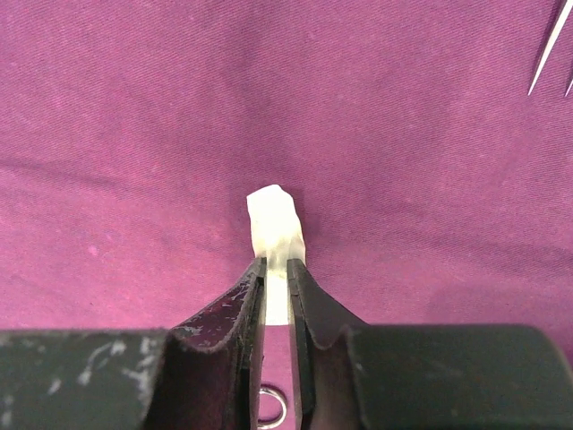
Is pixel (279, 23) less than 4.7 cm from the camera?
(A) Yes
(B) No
B
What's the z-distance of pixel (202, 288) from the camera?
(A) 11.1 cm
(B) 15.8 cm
B
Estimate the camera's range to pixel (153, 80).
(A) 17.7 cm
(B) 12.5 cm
B
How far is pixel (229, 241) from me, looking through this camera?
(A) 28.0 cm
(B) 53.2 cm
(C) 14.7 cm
C
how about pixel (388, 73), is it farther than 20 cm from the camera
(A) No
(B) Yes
A
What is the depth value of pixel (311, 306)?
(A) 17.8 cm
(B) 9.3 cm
B
